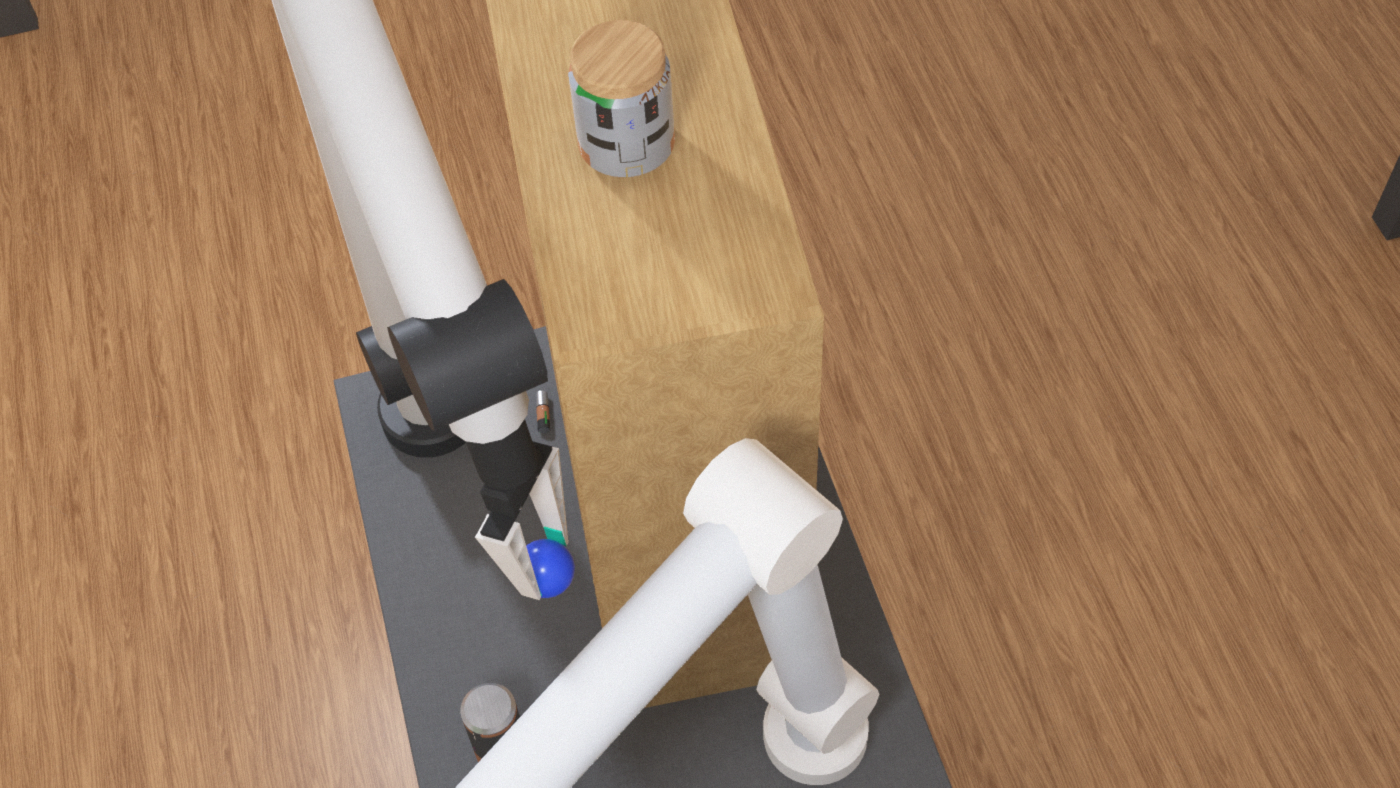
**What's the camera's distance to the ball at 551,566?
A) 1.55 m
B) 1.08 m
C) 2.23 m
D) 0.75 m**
A

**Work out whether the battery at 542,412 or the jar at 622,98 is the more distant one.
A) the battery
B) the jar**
A

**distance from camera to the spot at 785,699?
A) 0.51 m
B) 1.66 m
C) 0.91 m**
B

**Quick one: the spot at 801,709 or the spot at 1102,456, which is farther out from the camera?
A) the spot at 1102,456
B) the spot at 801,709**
A

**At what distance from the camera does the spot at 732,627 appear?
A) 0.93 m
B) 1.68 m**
B

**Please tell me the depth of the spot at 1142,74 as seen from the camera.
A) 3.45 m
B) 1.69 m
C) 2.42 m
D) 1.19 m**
A

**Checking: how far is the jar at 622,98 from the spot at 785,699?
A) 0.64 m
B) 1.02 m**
A

